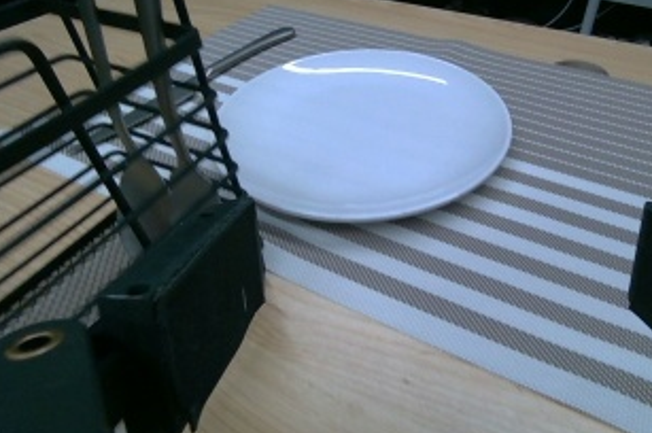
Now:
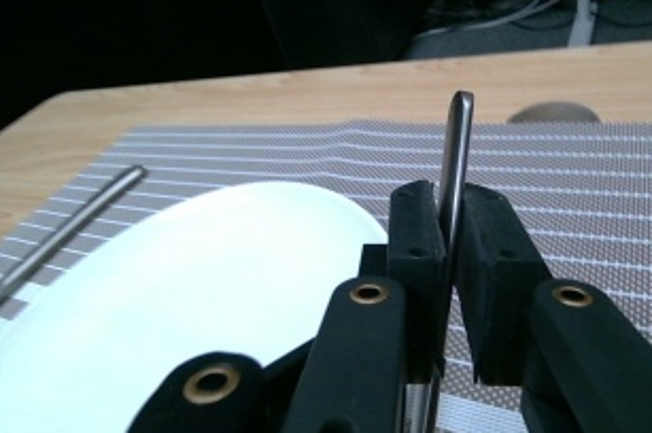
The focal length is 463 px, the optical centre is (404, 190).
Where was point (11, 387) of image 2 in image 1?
[254, 115]
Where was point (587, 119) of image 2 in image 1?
[602, 73]
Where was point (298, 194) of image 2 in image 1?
[432, 62]
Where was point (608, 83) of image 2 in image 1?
[616, 59]
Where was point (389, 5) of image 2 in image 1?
out of view
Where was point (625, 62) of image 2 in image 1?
[628, 52]
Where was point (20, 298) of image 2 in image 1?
[221, 82]
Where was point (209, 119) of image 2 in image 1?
[337, 15]
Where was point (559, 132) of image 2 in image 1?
[584, 75]
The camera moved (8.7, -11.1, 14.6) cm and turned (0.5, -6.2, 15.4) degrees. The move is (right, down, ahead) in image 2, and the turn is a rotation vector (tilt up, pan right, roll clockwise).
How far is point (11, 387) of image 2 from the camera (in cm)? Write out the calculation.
Same point in image 1: (254, 115)
Lens distortion: small
With the camera's turn undone = (254, 115) rotated by (-0.5, 6.2, -15.4) degrees = (294, 156)
Parallax in x = 294 − 11 = 283 px
Pixels from centre = 294 − 404 = -110 px
Depth = (focal length × move right − pixels from centre × move ahead) / parallax = (463 × 8.7 − (-110) × 14.6) / 283 = (4028.1 − (-1606)) / 283 = 5634.1 / 283 = 19.9 cm
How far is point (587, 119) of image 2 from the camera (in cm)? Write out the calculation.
Same point in image 1: (602, 73)
Lens distortion: small
With the camera's turn undone = (602, 73) rotated by (-0.5, 6.2, -15.4) degrees = (623, 14)
Parallax in y = 14 − 119 = -105 px
Pixels from centre = 14 − 190 = -176 px
Depth = (focal length × move down − pixels from centre × move ahead) / parallax = (463 × (-11.1) − (-176) × 14.6) / (-105) = (-5139.3 − (-2569.6)) / (-105) = -2569.7 / (-105) = 24.5 cm
